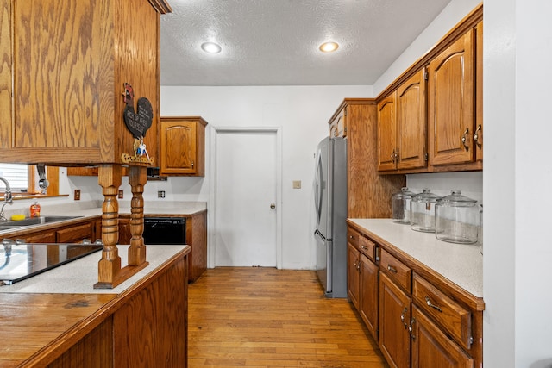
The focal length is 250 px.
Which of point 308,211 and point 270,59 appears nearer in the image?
point 270,59

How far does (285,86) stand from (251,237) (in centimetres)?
220

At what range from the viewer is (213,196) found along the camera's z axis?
11.8 feet

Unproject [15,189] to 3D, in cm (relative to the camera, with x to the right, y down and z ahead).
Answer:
(-270, 5, 262)

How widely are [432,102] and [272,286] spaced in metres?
2.43

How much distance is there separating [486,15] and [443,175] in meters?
1.42

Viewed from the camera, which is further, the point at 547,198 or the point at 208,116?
the point at 208,116

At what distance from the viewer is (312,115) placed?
3561 millimetres

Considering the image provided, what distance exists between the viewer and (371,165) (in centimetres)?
260

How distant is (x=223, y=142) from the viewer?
12.0ft

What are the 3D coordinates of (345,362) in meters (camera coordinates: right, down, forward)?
(0.49, 1.25, 1.77)

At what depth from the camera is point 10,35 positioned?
2.83 feet

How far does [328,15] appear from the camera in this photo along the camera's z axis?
208cm

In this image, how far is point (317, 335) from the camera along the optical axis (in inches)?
81.3

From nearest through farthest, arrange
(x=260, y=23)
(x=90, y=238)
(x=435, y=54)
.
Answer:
(x=435, y=54) → (x=260, y=23) → (x=90, y=238)

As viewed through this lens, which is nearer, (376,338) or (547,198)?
(547,198)

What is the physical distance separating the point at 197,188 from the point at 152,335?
2677mm

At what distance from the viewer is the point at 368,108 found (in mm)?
2596

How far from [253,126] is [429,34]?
222cm

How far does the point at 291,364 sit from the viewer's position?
1754mm

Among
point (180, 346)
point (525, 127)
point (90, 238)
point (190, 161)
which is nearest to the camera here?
point (525, 127)

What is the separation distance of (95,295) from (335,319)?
2.04m

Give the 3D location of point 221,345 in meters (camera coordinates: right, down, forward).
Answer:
(-0.42, 1.24, 1.95)
